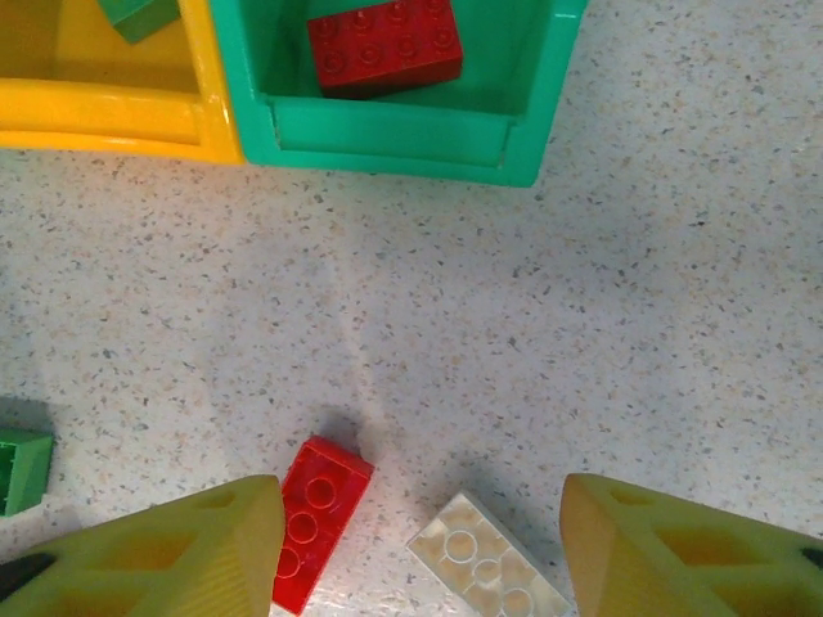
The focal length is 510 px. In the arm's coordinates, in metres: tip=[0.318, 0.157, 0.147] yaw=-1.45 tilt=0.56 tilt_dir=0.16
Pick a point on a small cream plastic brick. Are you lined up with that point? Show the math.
Small cream plastic brick: pixel (470, 552)
Where the gripper would land: (427, 421)
Gap right in the picture ≈ 0.016 m
Gap up in the picture ≈ -0.050 m
Picture right, in the arm's axes = (cos(yaw), sin(yaw)) = (cos(-1.45), sin(-1.45)) = (0.121, -0.993)
Picture up, in the arm's axes = (-sin(yaw), cos(yaw)) = (0.993, 0.121)
Move = gap right · picture right + gap up · picture up = 0.016 · (0.121, -0.993) + (-0.050) · (0.993, 0.121) = (-0.048, -0.022) m
New position = tip + move = (0.318, 0.157) + (-0.048, -0.022) = (0.270, 0.135) m
Distance to move = √((-0.048)² + (-0.022)²) = 0.053 m
Lined up (within 0.02 m)? 0.053 ≥ 0.02, so no
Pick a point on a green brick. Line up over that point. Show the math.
Green brick: pixel (23, 449)
Where the gripper would land: (427, 421)
Gap right in the picture ≈ -0.174 m
Gap up in the picture ≈ -0.010 m
Picture right, in the arm's axes = (cos(yaw), sin(yaw)) = (cos(-1.45), sin(-1.45)) = (0.121, -0.993)
Picture up, in the arm's axes = (-sin(yaw), cos(yaw)) = (0.993, 0.121)
Move = gap right · picture right + gap up · picture up = -0.174 · (0.121, -0.993) + (-0.010) · (0.993, 0.121) = (-0.031, 0.172) m
New position = tip + move = (0.318, 0.157) + (-0.031, 0.172) = (0.287, 0.329) m
Distance to move = √((-0.031)² + 0.172²) = 0.175 m
Lined up before the move (within 0.02 m)? 0.175 ≥ 0.02, so no
